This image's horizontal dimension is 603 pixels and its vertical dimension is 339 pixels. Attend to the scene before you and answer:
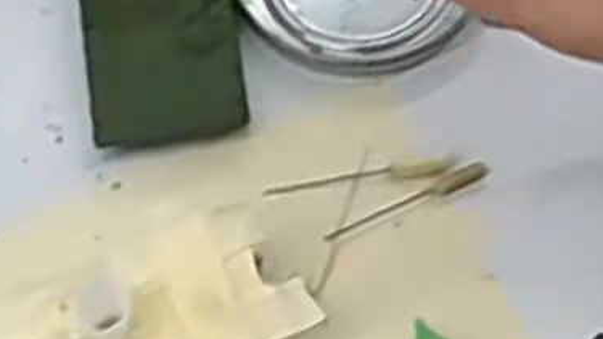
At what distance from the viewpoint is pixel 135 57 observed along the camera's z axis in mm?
371

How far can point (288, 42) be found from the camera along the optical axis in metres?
0.386

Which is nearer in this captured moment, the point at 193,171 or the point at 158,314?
the point at 158,314

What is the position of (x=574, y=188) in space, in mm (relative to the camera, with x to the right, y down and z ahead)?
(78, 6, 360)

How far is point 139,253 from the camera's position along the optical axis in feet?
1.052

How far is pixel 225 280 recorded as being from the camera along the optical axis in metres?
0.313

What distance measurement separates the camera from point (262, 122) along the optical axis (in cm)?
37.1

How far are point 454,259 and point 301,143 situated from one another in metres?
0.057

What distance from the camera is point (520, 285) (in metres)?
0.347

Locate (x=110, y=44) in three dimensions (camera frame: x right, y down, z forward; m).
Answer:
(-0.057, -0.038, 0.372)

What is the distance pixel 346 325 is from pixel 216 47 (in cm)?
9.3

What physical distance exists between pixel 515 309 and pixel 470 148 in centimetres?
5.0

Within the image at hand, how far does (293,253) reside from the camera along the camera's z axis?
35.2 centimetres

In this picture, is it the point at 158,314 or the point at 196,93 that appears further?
the point at 196,93

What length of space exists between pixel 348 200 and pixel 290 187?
17 millimetres

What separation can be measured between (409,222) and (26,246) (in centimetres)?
11.1

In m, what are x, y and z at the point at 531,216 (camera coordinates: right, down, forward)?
(0.065, 0.013, 0.356)

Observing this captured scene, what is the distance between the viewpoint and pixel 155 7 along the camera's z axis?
0.376 metres

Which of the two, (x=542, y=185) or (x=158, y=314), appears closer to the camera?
(x=158, y=314)

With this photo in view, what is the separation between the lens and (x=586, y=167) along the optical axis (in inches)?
14.27

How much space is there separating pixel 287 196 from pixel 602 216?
0.089 m
